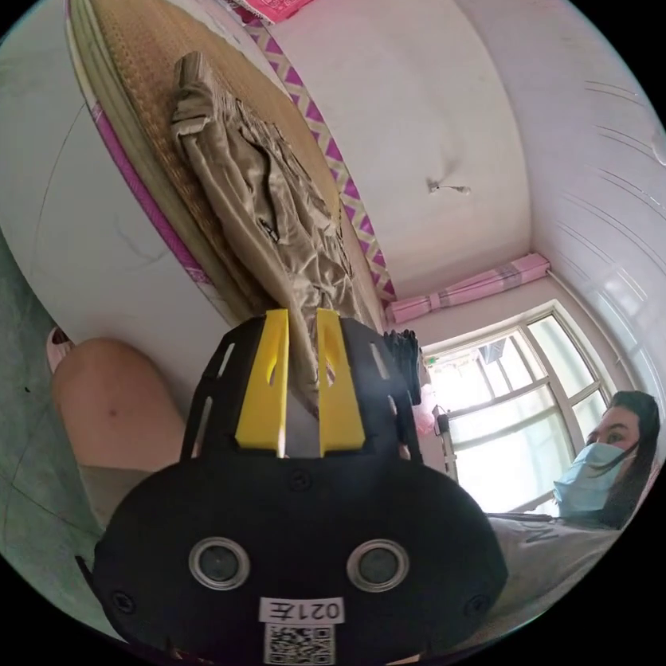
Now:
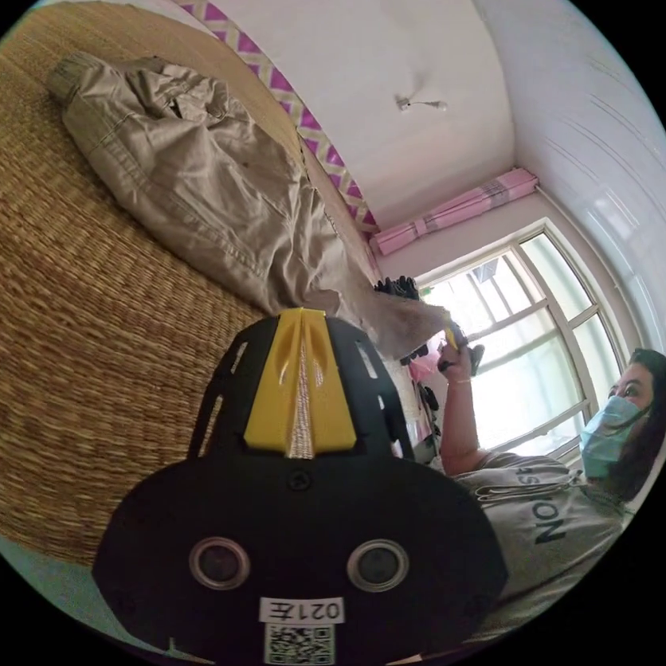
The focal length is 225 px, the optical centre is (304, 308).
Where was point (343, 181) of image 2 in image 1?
[371, 248]
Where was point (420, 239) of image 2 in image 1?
[432, 312]
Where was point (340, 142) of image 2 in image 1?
[373, 213]
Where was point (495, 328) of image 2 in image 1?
[494, 402]
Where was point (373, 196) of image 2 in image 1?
[395, 267]
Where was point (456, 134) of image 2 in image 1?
[477, 217]
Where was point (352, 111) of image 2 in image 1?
[388, 188]
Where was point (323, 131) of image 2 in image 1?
[361, 200]
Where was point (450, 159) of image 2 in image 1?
[469, 241]
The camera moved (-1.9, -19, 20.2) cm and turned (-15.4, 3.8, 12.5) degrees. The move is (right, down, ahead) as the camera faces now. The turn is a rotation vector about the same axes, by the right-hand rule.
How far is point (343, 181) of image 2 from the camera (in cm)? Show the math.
Match in image 1: (371, 248)
Lens distortion: too large to triangulate
Depth ≈ 243.0 cm
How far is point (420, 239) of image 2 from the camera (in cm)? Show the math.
Match in image 1: (432, 312)
Lens distortion: too large to triangulate
Depth ≈ 282.5 cm
